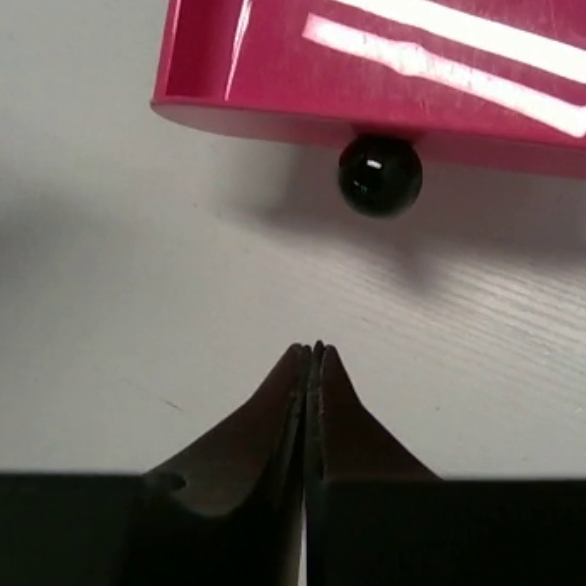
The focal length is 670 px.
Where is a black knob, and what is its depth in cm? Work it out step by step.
Position in the image: (380, 174)
Edges: (339, 176), (421, 176)
Apparent span = 421 - 339 = 82 px
Real span ≈ 2.8 cm
Distance = focal length · real span / apparent span = 670 · 2.8 / 82 = 22.9 cm
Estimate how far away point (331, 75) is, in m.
0.26
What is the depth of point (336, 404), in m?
0.11
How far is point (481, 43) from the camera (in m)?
0.24
